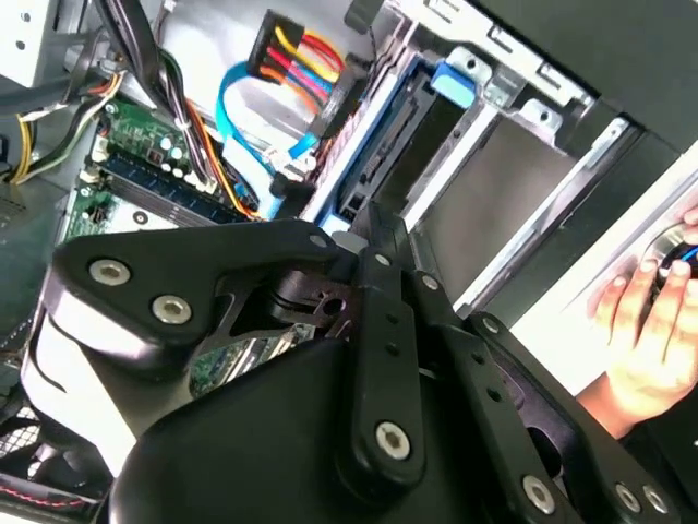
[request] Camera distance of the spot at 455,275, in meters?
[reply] 0.263 m
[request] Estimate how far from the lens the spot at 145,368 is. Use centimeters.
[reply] 6.7 cm
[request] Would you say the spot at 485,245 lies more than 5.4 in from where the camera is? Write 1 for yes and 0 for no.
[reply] 1
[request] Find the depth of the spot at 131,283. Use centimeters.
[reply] 7.1 cm
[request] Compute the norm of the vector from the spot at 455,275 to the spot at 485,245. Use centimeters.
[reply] 2.9 cm
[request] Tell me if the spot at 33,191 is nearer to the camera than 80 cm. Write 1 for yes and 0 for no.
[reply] 1
